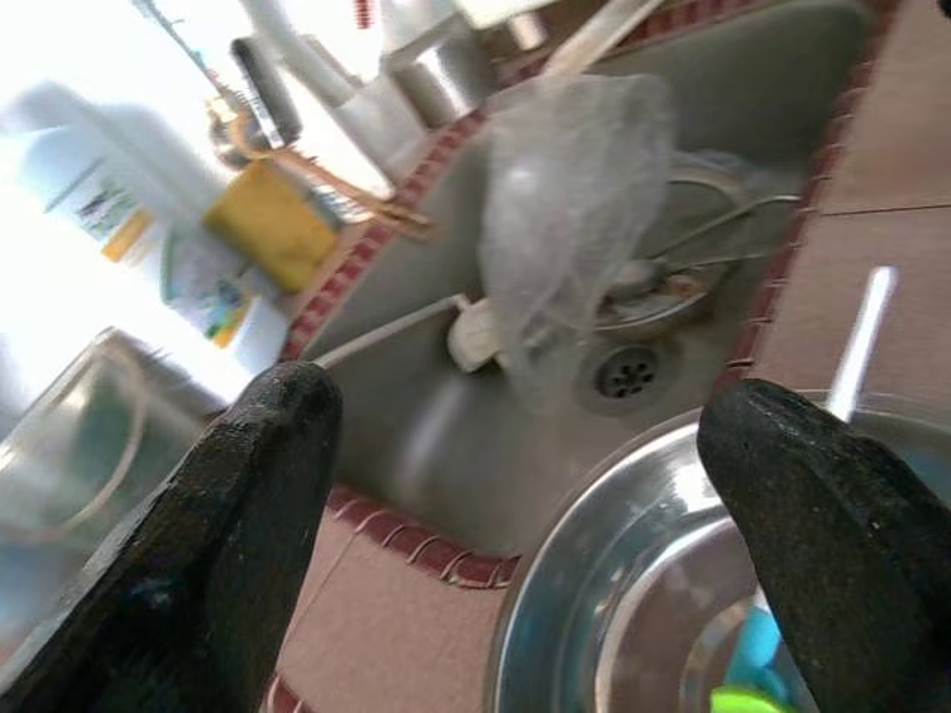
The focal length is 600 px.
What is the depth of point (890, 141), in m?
0.236
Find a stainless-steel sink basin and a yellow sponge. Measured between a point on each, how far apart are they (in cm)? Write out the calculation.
Stainless-steel sink basin: pixel (440, 441), depth ≈ 51.8 cm
Yellow sponge: pixel (262, 216), depth ≈ 48.0 cm
Offset across the image ≈ 23.3 cm
Depth offset = 51.8 - 48.0 = 3.8 cm
Straight-line distance = sqrt(offset across the image^2 + depth offset^2) = sqrt(23.3^2 + 3.8^2) = 23.6 cm
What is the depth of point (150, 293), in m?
0.367
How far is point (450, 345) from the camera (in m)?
0.530
